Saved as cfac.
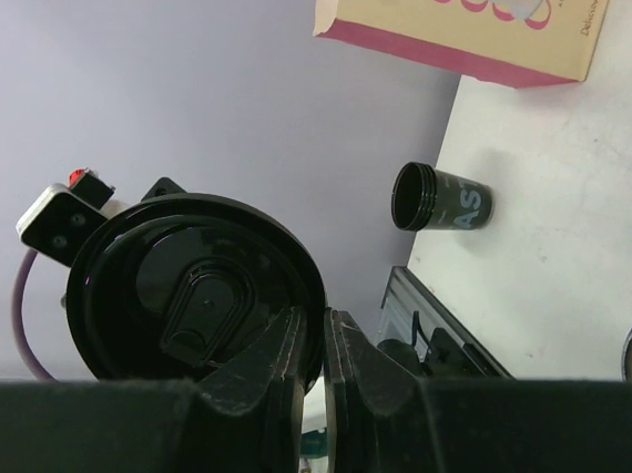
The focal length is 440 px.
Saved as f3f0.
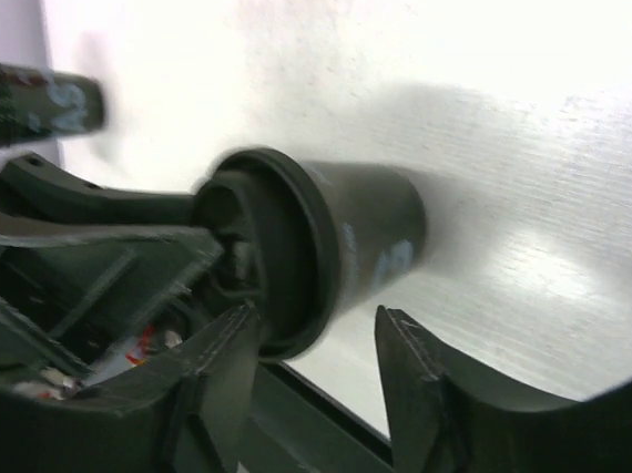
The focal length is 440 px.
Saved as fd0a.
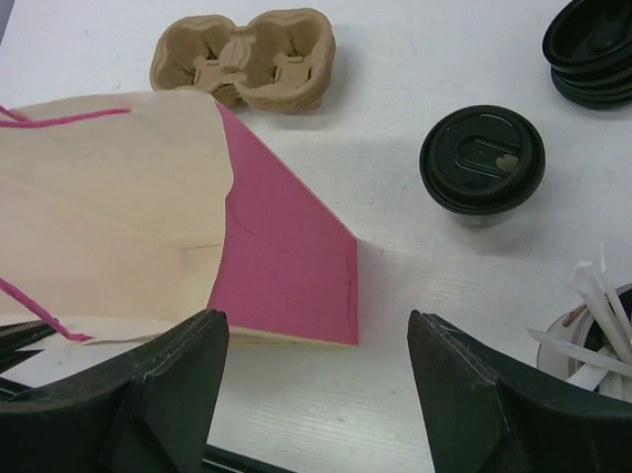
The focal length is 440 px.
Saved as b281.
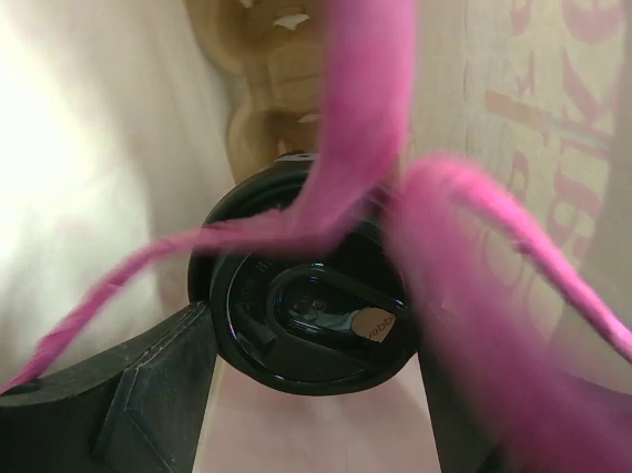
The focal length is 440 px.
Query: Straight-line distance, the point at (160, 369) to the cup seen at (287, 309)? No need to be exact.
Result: 55 mm
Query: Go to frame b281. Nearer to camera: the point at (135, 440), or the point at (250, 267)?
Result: the point at (135, 440)
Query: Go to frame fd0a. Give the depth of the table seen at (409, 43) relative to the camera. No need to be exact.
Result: 481 mm
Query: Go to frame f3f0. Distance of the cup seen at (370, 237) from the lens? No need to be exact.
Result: 182 mm
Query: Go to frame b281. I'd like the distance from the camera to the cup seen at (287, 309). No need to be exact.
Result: 140 mm
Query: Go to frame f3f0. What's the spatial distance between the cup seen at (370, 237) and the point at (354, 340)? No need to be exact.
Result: 126 mm
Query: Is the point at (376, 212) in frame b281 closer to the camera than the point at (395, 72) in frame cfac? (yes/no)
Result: yes
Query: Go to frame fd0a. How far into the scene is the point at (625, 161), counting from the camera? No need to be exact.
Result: 382 mm
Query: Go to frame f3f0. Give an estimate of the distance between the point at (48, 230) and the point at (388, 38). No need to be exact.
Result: 183 mm
